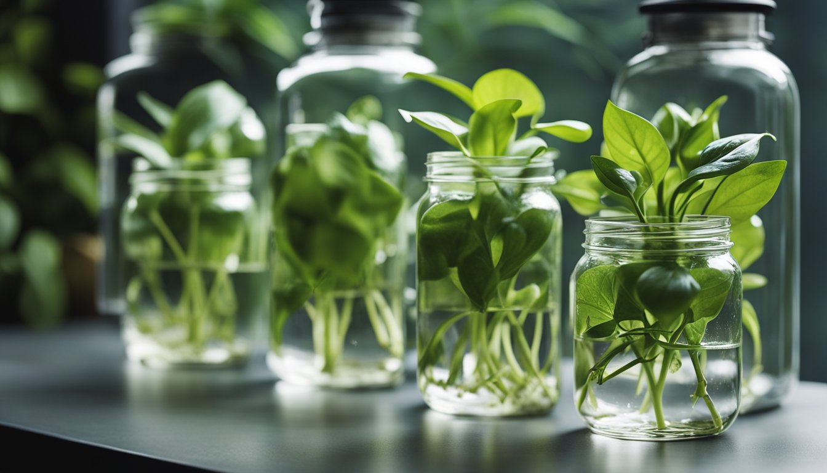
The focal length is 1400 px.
Say which is physically larger, the plant cutting @ (490, 252) or the jar neck @ (658, 235). Use a full sentence.
=> In the comparison of the jar neck @ (658, 235) and the plant cutting @ (490, 252), the larger is the plant cutting.
I'm wondering whether the glass bottle with lid @ (166, 82) is less wide than 9 centimetres. Answer yes or no.
=> No.
Along the viewing direction, how far away is the jar neck @ (658, 235)? Use a full sentence.
=> In camera coordinates, the jar neck @ (658, 235) has a depth of 68.5 centimetres.
How far back from the lens is the glass bottle with lid @ (166, 82)? Use a full sentence.
=> The glass bottle with lid @ (166, 82) is at a depth of 100.7 centimetres.
What is the depth value of the glossy leaf @ (635, 143)? Use a full sentence.
=> In this image, the depth of the glossy leaf @ (635, 143) is roughly 69.4 centimetres.
